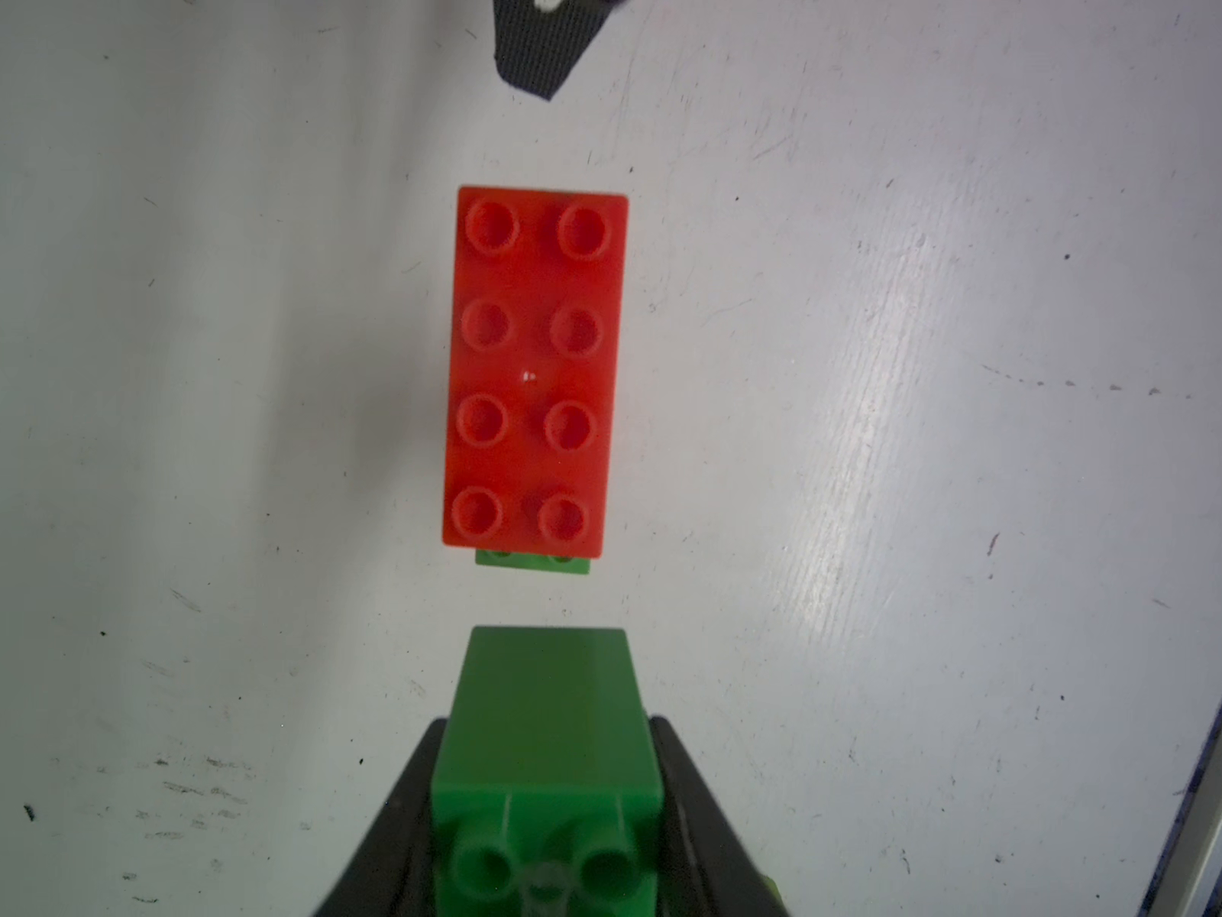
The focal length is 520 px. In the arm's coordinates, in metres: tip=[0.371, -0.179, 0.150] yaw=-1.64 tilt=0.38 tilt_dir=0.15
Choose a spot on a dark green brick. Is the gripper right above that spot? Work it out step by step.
Dark green brick: pixel (547, 708)
Going straight down, the gripper lands at: (554, 742)
Error right in the picture ≈ 0.000 m
Error up in the picture ≈ 0.010 m
Picture right, in the arm's axes = (cos(yaw), sin(yaw)) = (cos(-1.64), sin(-1.64)) = (-0.069, -0.998)
Picture up, in the arm's axes = (-sin(yaw), cos(yaw)) = (0.998, -0.069)
Move = error right × picture right + error up × picture up = 0.000 × (-0.069, -0.998) + 0.010 × (0.998, -0.069) = (0.010, -0.001) m
Target = tip + move = (0.371, -0.179) + (0.010, -0.001) = (0.381, -0.180) m
Length of the move = √(0.010² + (-0.001)²) = 0.010 m
Lined up (within 0.02 m)? 0.010 < 0.02, so yes
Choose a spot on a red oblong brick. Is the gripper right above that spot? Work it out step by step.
Red oblong brick: pixel (535, 369)
Going straight down, the gripper lands at: (554, 742)
Error right in the picture ≈ -0.002 m
Error up in the picture ≈ 0.064 m
Picture right, in the arm's axes = (cos(yaw), sin(yaw)) = (cos(-1.64), sin(-1.64)) = (-0.069, -0.998)
Picture up, in the arm's axes = (-sin(yaw), cos(yaw)) = (0.998, -0.069)
Move = error right × picture right + error up × picture up = -0.002 × (-0.069, -0.998) + 0.064 × (0.998, -0.069) = (0.064, -0.002) m
Target = tip + move = (0.371, -0.179) + (0.064, -0.002) = (0.435, -0.181) m
Length of the move = √(0.064² + (-0.002)²) = 0.064 m
Lined up (within 0.02 m)? 0.064 ≥ 0.02, so no
